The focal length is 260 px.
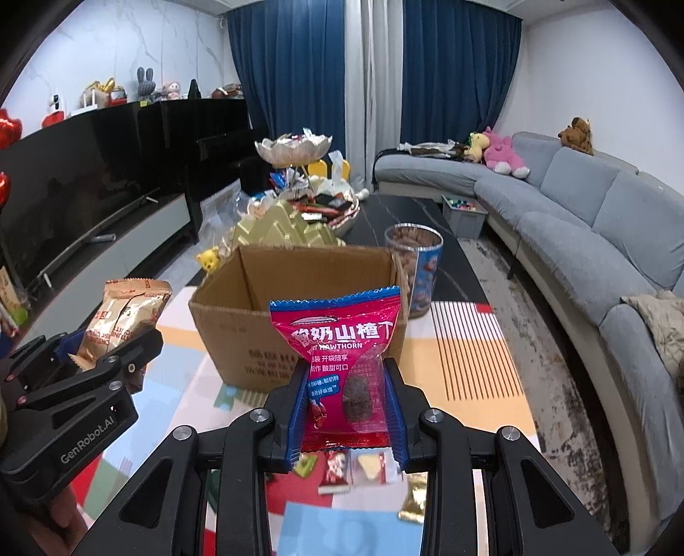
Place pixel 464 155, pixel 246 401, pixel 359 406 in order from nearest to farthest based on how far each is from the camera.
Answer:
pixel 359 406, pixel 246 401, pixel 464 155

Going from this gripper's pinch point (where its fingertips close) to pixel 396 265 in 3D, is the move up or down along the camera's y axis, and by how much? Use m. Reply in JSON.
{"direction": "up", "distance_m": 0.073}

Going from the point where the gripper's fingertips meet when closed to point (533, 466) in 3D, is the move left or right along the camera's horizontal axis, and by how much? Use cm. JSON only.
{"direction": "right", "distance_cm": 5.1}

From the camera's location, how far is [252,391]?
0.341m

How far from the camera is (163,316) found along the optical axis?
18.33 inches

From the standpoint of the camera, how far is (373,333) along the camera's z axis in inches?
4.29

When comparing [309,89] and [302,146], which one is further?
[309,89]

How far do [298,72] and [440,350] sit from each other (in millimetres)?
2766

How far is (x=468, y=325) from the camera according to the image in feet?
1.457

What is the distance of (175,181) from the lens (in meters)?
1.457

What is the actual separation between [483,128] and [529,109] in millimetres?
640

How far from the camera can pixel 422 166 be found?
1712 mm

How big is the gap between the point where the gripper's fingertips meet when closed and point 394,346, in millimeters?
125

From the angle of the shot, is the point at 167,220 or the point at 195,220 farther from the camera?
the point at 195,220

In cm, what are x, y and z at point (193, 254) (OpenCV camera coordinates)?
(-104.1, -27.0, 157.3)

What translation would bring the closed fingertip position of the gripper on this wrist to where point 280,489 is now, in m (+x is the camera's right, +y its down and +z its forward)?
(-0.076, 0.186, 0.103)

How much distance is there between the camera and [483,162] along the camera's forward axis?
2.033 metres

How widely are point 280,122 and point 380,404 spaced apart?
2843mm

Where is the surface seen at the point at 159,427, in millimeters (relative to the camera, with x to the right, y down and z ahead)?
(-270, 192, 275)

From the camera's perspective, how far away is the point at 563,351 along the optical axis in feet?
2.730

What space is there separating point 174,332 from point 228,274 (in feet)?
0.700

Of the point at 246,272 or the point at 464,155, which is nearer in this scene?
the point at 246,272

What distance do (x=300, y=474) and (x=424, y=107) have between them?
9.335 feet

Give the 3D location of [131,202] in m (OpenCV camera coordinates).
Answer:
(-1.439, -0.615, 1.251)

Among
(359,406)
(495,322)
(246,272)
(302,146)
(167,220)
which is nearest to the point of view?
(359,406)

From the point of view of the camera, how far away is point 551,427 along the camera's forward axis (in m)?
0.589

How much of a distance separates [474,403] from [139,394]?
1.711 ft
